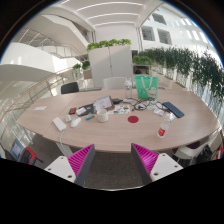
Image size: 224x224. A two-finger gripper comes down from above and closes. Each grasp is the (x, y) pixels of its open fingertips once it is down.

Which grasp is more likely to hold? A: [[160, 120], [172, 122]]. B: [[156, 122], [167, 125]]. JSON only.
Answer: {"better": "A", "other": "slips"}

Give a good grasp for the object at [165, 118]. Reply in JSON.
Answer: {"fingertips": [[161, 119], [171, 121]]}

